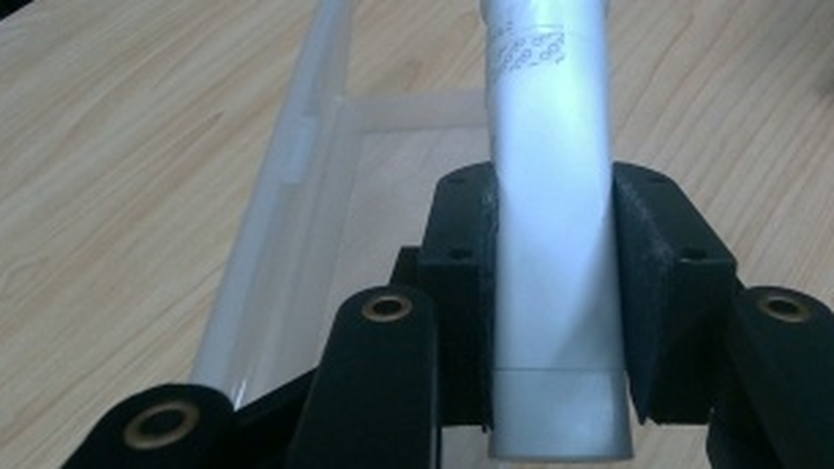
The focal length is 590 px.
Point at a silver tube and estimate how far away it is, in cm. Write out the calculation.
Pixel: (551, 208)
Endpoints: (501, 210), (612, 205)
Apparent size = sqrt((612 - 501)**2 + (210 - 205)**2) = 111 px
Physical size ~ 1.9 cm
Distance = focal length * physical size / apparent size = 590 * 1.9 / 111 = 10.1 cm
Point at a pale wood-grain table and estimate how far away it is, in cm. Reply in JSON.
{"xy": [85, 143], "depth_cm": 27.5}
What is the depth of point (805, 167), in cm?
21.9
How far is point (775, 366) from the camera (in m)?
0.063
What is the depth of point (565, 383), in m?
0.087
